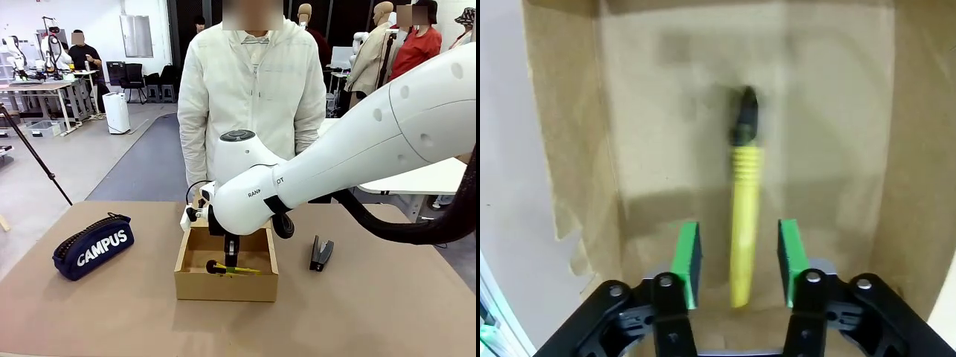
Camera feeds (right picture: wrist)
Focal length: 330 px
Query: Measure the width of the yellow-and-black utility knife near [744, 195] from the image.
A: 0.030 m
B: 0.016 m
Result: B: 0.016 m
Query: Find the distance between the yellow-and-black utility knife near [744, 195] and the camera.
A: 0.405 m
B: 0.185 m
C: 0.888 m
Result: B: 0.185 m
